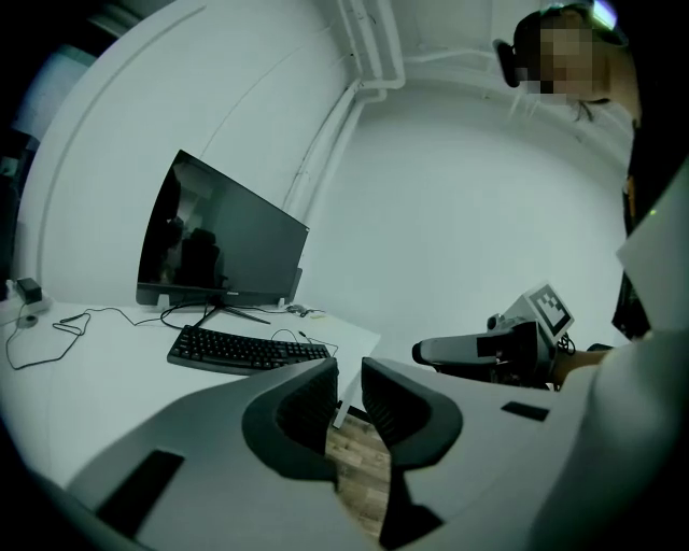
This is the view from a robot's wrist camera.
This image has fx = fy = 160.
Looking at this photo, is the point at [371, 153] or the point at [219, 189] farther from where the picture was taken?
the point at [371, 153]

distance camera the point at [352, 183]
about 119.8 cm

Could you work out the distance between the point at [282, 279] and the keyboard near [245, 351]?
about 42.2 cm

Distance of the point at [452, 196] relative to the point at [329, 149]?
about 99.7 cm

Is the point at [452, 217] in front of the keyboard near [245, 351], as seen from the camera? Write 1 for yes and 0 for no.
0

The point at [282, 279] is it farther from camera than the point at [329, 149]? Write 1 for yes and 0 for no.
0

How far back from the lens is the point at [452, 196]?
about 96.6 cm

